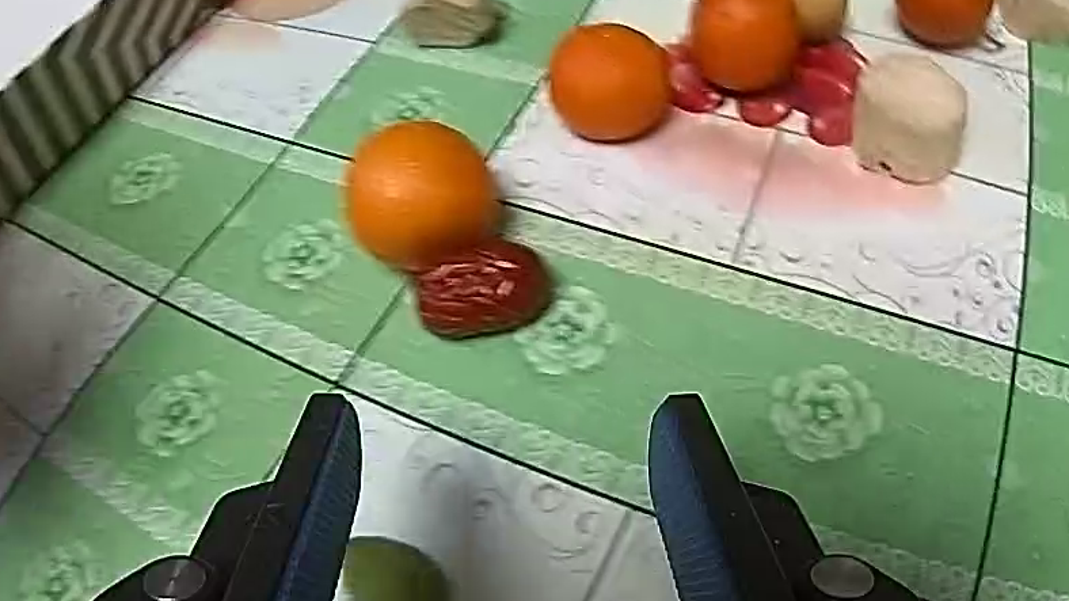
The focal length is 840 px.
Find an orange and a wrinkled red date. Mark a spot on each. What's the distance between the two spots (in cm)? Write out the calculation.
Orange: at (419, 196), depth ≈ 17.5 cm
Wrinkled red date: at (487, 288), depth ≈ 17.1 cm
Offset in the image plane ≈ 2.4 cm
Depth offset = 17.5 - 17.1 = 0.4 cm
Total distance = √(offset in the image plane² + depth offset²) = √(2.4² + 0.4²) = 2.4 cm
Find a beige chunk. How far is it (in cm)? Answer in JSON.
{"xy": [909, 105], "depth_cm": 17.8}
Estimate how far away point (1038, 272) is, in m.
0.164
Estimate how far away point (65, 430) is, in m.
0.174
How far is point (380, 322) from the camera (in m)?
0.186
